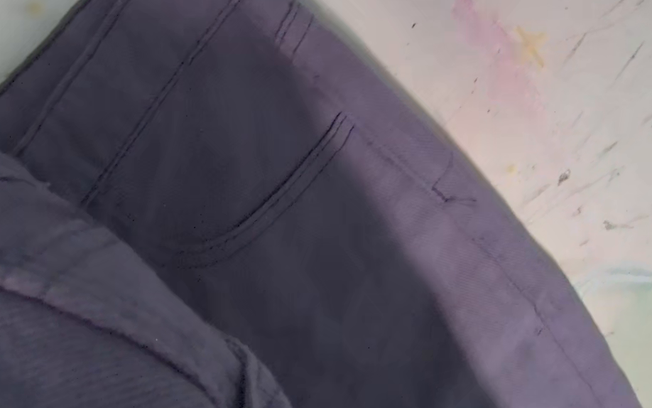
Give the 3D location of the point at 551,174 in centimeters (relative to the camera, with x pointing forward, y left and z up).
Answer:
(28.1, -11.9, 1.2)

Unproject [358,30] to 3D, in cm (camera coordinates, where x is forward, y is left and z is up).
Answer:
(23.2, -1.2, 7.1)

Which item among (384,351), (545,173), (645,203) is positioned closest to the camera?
(384,351)

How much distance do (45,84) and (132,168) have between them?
4.4 cm

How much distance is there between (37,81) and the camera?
0.181 m

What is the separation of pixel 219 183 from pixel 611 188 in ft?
0.736

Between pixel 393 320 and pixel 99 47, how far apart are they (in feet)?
0.593

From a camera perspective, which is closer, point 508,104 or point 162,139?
point 162,139

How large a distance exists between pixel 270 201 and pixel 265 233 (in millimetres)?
14

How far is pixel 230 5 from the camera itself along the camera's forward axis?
20.8 cm

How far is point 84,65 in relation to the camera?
0.186m

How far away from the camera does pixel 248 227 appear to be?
214 millimetres

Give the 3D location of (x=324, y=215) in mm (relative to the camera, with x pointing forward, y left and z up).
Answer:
(230, 3, -6)

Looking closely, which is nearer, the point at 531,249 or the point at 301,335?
the point at 301,335

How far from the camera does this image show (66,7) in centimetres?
18.5

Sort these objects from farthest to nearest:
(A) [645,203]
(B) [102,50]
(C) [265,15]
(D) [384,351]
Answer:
(A) [645,203] → (D) [384,351] → (C) [265,15] → (B) [102,50]

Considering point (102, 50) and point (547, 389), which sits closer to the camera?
point (102, 50)

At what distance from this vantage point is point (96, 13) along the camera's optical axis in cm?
18.8

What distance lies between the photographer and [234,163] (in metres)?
0.210

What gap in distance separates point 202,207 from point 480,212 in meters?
0.146

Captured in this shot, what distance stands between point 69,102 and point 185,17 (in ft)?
0.189

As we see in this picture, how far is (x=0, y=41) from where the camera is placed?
176 mm

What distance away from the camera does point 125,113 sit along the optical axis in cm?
19.3
